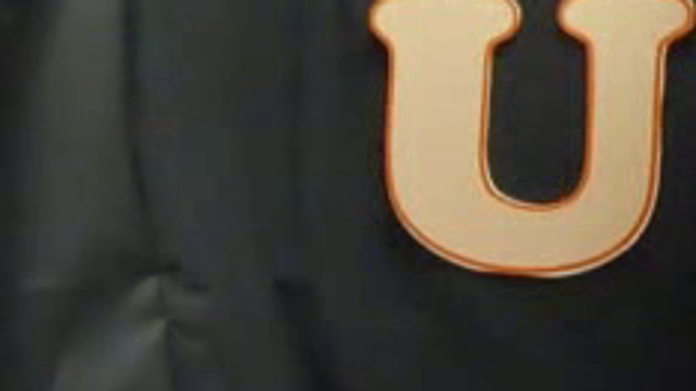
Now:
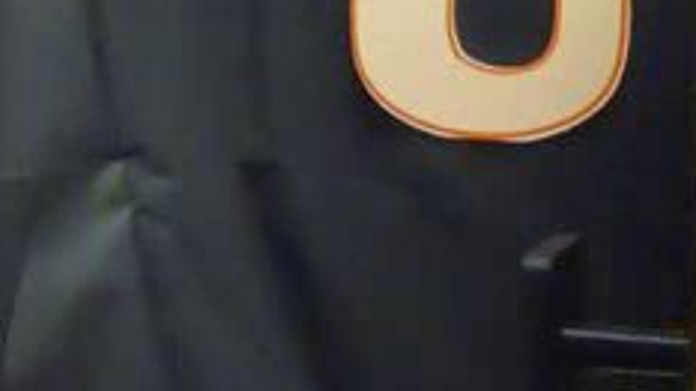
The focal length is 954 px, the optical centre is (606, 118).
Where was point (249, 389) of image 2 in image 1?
out of view
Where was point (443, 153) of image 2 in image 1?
[474, 286]
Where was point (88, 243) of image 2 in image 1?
[121, 354]
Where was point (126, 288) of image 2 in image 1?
out of view
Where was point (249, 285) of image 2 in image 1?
out of view
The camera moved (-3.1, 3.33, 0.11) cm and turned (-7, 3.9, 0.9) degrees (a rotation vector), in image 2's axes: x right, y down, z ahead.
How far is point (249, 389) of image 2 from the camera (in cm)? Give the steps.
Match in image 1: out of view, so can't triangulate
Depth ≈ 93.1 cm
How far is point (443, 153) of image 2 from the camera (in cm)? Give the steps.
Match in image 1: (474, 286)
Lens distortion: too large to triangulate
Depth ≈ 94.5 cm
